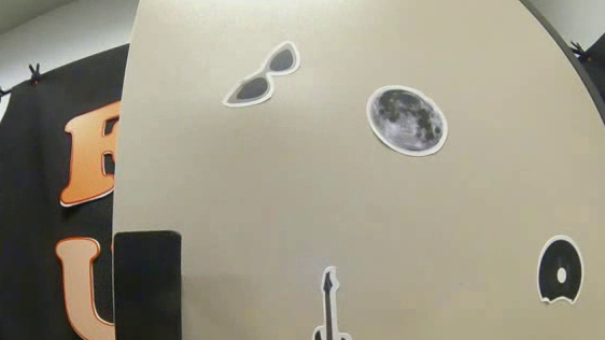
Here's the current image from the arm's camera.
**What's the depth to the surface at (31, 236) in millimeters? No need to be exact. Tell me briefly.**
604mm from the camera.

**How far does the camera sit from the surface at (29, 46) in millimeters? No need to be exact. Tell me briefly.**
I'd say 1331mm.

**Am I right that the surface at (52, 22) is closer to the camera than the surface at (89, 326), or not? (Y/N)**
N

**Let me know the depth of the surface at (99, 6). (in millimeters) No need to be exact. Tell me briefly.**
1455mm, roughly.

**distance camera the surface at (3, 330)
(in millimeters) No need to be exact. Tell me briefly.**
514mm.

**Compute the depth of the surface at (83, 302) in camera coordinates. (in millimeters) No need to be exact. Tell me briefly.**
The depth is 561mm.

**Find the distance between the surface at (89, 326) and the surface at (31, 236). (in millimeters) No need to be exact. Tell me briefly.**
Just about 292mm.

